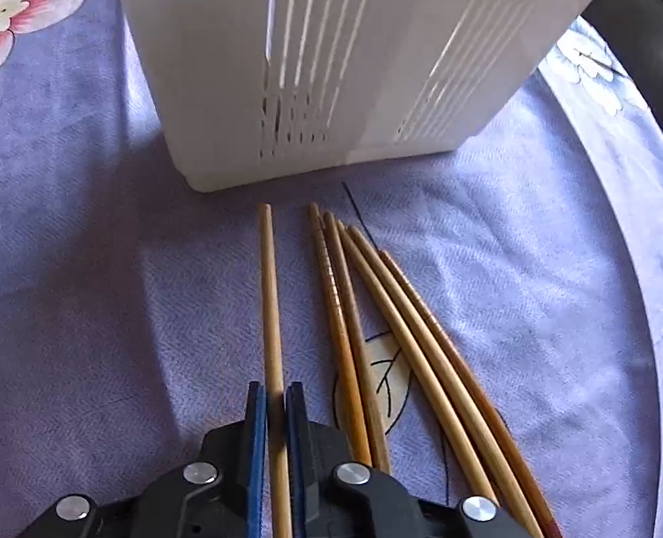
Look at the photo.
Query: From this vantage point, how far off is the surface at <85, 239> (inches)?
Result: 5.5
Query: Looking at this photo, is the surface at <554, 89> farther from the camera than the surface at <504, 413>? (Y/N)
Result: Y.
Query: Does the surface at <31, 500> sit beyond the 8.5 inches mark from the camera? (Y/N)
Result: N.
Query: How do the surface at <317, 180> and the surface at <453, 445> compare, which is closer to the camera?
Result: surface at <453, 445>
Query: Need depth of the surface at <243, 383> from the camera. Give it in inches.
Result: 5.4
